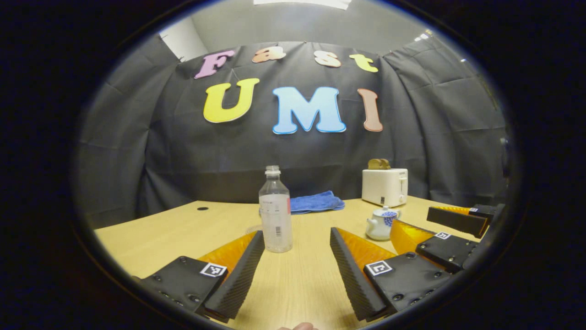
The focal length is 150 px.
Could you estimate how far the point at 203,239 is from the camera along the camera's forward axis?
301 millimetres

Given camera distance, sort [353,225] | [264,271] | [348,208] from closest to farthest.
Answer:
[264,271], [353,225], [348,208]

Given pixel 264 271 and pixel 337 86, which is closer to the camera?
pixel 264 271

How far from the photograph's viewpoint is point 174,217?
42.3cm

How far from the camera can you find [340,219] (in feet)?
1.49

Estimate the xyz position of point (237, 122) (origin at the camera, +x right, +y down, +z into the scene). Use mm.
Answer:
(-297, -275, 706)

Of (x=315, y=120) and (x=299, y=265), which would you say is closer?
(x=299, y=265)

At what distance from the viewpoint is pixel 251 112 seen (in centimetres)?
71.0

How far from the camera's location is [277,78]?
28.41 inches

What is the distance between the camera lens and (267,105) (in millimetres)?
714

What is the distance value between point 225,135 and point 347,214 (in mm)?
718

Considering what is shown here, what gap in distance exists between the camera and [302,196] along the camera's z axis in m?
0.72

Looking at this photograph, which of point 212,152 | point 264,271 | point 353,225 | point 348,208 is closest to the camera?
point 264,271

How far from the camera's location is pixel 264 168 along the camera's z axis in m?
0.71

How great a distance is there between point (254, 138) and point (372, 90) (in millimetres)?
828

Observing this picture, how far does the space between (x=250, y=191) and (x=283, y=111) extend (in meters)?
0.50

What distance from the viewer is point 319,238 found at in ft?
1.09

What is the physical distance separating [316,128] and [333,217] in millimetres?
496

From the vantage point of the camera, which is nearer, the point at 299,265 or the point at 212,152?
the point at 299,265

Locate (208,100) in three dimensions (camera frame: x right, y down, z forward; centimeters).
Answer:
(-52.5, -47.2, 70.1)

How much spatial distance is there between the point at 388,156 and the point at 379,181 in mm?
322

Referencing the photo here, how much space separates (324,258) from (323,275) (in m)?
0.06

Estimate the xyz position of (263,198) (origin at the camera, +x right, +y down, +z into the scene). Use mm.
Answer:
(-59, 68, 271)
